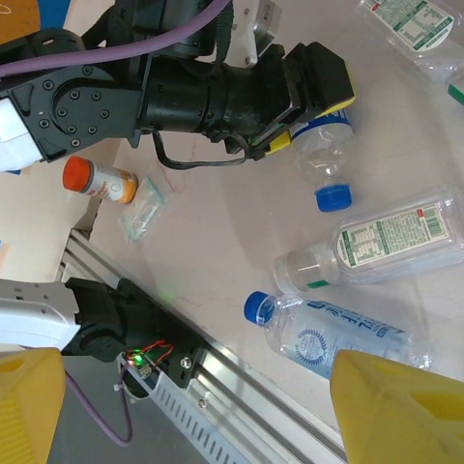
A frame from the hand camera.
**If the picture were rotated 90 degrees clockwise, would the labelled bottle at (424, 232) appear below or above the blue-capped bottle at (306, 331)?
(1) above
(2) below**
2

**If I poke the left side of the blue-capped bottle at (306, 331), as seen in the image, does it move closer to the labelled bottle at (424, 232)?
(1) yes
(2) no**
1

